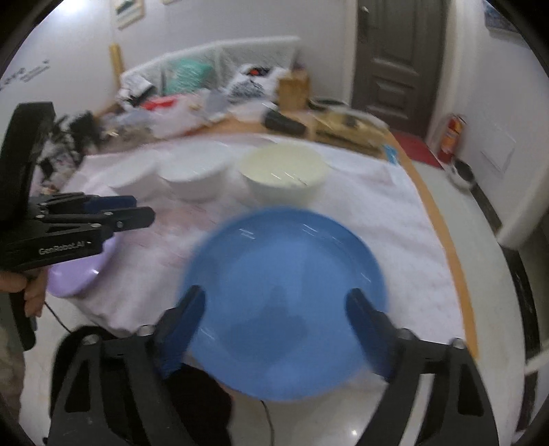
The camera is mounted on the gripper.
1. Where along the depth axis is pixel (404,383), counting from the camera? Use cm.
4.4
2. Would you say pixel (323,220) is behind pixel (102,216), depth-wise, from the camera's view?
yes
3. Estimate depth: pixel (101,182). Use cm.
40.4
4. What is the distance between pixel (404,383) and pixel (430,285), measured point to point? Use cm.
23.6
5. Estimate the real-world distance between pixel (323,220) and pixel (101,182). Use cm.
54.9
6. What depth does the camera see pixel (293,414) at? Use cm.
47.3
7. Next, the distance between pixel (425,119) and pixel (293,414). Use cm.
249.5
